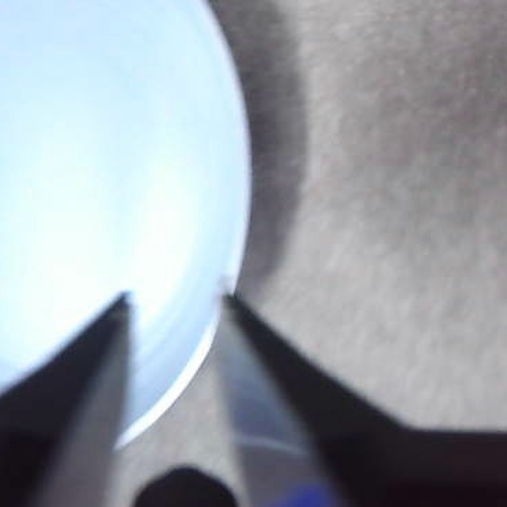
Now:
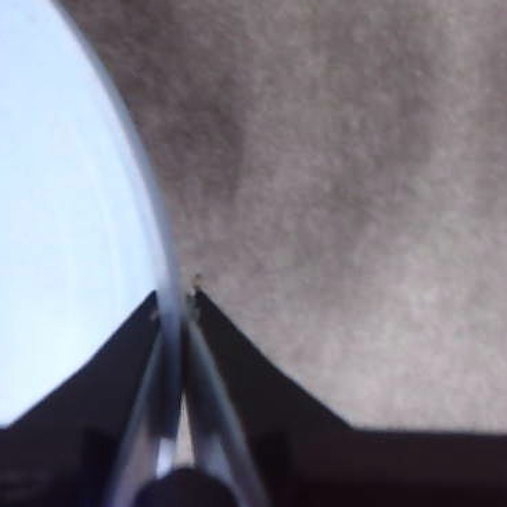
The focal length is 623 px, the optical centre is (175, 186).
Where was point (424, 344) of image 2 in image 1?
[397, 356]
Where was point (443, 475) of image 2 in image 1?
on the gripper
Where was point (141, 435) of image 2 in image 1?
on the gripper
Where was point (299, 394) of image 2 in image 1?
on the gripper
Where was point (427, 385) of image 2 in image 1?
[399, 399]
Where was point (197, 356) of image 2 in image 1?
on the gripper
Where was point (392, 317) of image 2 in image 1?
[366, 327]
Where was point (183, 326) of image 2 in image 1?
on the gripper
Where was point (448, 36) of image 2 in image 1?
[434, 34]
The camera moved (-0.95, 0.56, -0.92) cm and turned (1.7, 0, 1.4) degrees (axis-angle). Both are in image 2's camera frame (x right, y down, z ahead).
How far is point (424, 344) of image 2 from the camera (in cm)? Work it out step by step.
Match in image 1: (397, 356)
Lens distortion: small
Corrected for the turn = (397, 356) rotated by (-1.7, 0, -1.4) degrees = (403, 370)
Disparity in y = 370 − 344 = 26 px
Pixels from centre = 370 − 186 = 184 px
Depth = (focal length × move down − pixels from centre × move ahead) / disparity = (623 × 0.56 − 184 × (-0.92)) / 26 = (348.88 − (-169.28)) / 26 = 518.16 / 26 = 19.9 cm
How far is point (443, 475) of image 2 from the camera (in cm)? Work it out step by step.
Match in image 1: it moves with the camera, so can't triangulate
Estimated depth ≈ 5.4 cm
